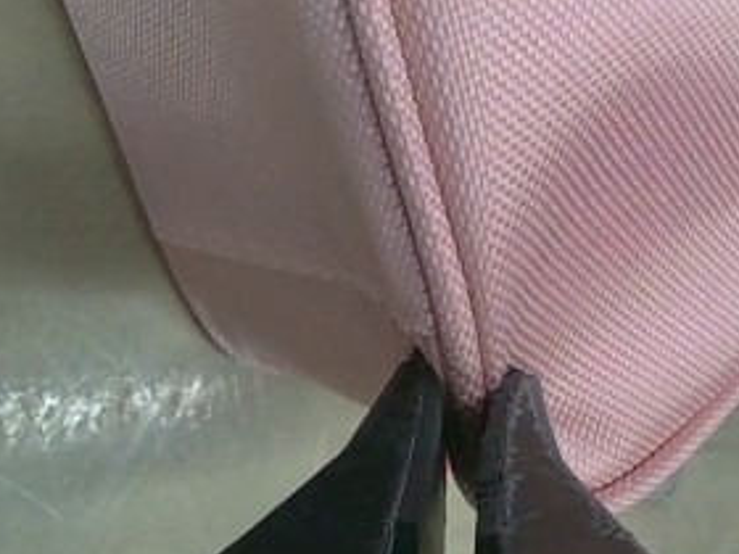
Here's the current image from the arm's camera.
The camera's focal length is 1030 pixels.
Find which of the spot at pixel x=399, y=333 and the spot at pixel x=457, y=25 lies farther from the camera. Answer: That would be the spot at pixel x=399, y=333.
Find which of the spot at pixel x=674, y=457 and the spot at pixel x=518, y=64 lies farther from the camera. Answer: That would be the spot at pixel x=674, y=457.
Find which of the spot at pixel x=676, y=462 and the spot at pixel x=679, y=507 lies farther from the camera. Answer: That would be the spot at pixel x=679, y=507.
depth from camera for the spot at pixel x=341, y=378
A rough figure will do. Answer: 17 cm from the camera.
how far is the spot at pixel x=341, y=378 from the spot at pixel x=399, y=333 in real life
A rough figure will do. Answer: Somewhere around 3 cm.
